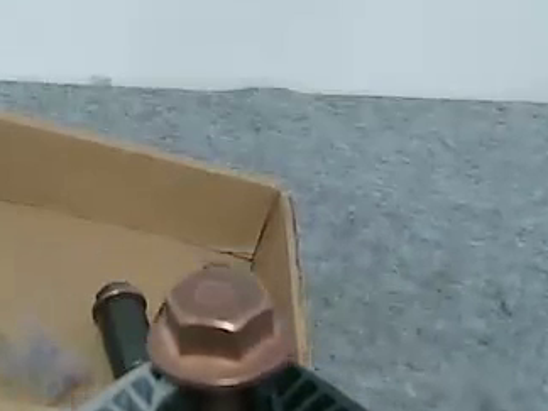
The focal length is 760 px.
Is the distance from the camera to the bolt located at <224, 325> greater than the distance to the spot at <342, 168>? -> nope
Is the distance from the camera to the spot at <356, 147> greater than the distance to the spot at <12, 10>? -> yep
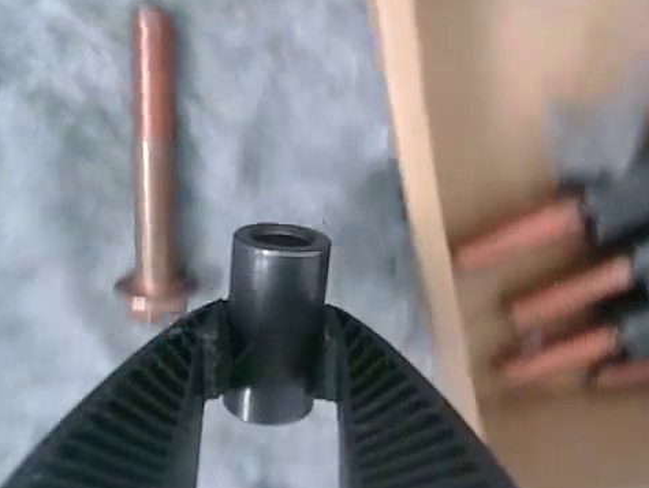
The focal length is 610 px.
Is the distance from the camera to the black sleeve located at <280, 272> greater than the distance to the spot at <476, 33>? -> nope
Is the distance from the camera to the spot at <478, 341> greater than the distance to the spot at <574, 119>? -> yep
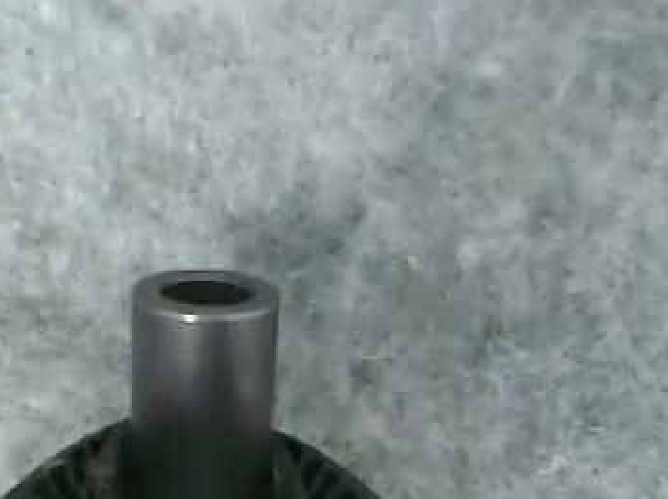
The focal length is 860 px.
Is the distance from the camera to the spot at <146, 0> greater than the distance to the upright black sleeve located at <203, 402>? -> yep
